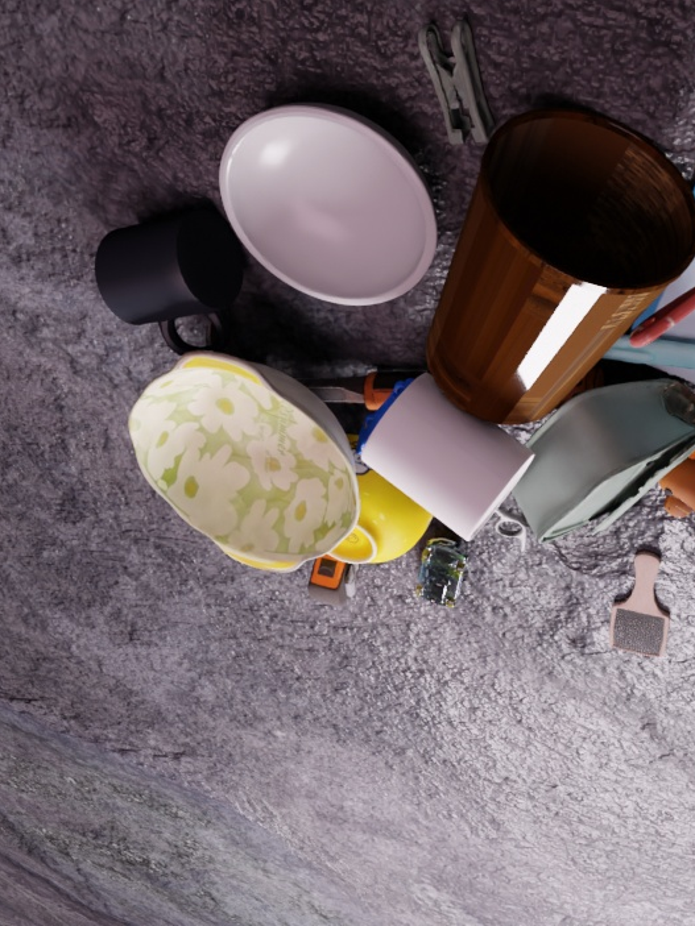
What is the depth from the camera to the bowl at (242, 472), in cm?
92.6
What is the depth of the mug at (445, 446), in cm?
82.5
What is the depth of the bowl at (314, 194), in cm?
79.0
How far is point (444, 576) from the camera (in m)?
1.041
